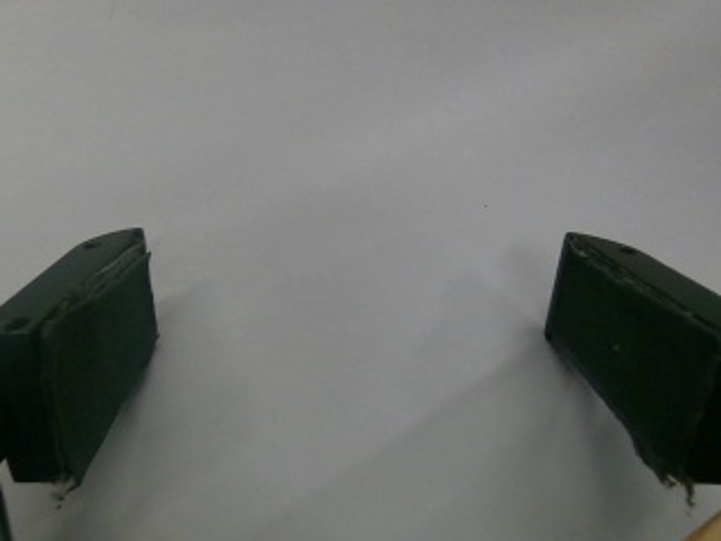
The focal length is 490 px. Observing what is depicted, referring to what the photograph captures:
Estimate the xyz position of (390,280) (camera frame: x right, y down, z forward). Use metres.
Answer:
(0.007, 0.002, 0.113)

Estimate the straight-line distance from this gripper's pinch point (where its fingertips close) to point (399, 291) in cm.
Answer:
1.7

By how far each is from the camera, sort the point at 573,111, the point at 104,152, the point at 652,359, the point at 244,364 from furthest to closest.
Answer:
the point at 573,111, the point at 104,152, the point at 244,364, the point at 652,359

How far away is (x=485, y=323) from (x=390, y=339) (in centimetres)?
2.2

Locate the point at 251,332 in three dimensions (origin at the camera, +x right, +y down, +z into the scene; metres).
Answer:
(-0.023, 0.013, 0.103)

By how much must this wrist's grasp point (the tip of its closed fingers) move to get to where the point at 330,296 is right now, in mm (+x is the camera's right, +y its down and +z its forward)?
(-3, 10, 2)

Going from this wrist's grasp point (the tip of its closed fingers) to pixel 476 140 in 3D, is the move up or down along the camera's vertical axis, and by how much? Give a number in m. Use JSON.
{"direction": "up", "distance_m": 0.032}

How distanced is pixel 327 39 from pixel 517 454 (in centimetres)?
13.9

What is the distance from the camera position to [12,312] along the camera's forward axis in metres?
0.060

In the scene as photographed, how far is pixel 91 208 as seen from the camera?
11.7 centimetres

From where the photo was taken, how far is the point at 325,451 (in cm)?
9.1

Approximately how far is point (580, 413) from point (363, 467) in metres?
0.045

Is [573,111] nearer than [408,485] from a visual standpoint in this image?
No

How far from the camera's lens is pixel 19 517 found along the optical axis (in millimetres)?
79

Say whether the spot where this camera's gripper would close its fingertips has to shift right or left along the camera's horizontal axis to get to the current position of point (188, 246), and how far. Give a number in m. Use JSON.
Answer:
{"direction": "left", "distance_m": 0.037}

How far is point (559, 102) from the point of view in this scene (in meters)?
0.155

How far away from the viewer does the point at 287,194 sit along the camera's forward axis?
12.5cm

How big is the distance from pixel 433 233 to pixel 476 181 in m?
0.023

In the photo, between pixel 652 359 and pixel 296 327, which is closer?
pixel 652 359

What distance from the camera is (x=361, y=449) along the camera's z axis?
92 mm

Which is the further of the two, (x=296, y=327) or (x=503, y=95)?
(x=503, y=95)

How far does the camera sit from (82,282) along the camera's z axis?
0.068 m

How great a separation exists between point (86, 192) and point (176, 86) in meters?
0.046

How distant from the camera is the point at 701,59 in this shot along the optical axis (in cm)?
17.4

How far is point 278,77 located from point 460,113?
0.057m

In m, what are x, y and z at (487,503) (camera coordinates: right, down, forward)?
(0.023, 0.042, 0.089)

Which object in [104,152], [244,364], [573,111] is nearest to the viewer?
[244,364]
